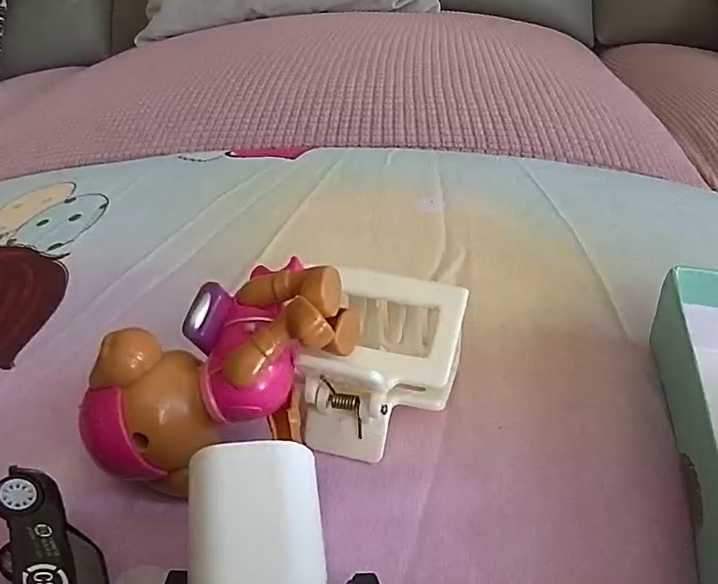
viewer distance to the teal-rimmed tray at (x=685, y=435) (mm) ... 136
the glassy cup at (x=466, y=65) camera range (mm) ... can't see any glassy cup
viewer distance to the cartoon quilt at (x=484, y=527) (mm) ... 130
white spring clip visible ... true
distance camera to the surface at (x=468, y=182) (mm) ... 267
